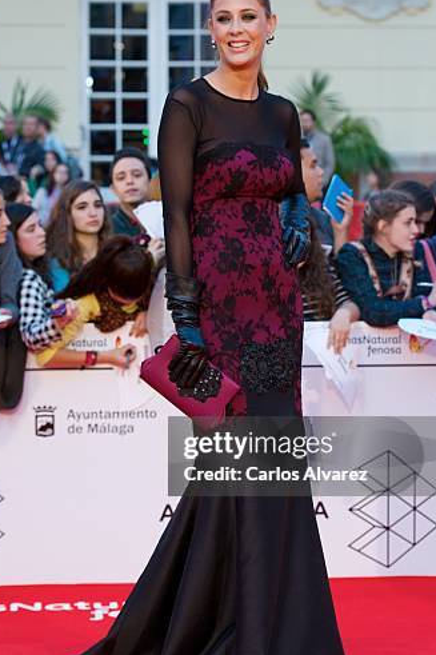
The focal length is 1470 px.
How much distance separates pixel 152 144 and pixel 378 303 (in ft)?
33.4

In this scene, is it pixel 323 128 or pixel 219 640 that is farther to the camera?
pixel 323 128

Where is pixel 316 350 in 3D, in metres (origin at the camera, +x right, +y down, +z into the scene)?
(0.41, 0.09, 6.08)

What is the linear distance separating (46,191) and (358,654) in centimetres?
831

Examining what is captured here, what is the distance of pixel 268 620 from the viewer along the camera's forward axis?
13.8ft

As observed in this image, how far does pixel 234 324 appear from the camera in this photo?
4277 millimetres

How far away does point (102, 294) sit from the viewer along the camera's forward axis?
6141 millimetres

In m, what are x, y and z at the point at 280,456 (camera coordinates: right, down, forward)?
(0.18, 0.38, 4.33)

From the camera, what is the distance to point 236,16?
4237 millimetres

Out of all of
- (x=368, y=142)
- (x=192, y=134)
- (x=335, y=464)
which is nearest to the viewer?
(x=192, y=134)

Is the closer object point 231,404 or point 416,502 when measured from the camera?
point 231,404

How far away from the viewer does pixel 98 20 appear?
16.7 meters

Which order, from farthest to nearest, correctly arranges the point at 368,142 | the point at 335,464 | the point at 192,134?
the point at 368,142 → the point at 335,464 → the point at 192,134

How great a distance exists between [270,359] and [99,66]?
12929 mm

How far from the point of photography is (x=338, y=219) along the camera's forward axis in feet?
22.8

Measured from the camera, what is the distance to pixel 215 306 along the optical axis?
4273 mm

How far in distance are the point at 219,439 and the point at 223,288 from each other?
436mm

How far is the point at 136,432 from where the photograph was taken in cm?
603

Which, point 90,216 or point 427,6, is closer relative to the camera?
point 90,216

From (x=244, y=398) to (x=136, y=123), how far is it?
41.7ft

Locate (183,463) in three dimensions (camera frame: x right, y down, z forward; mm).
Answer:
(-143, 561, 6063)

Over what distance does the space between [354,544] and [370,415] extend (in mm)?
538

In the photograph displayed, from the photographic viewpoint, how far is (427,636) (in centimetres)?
507
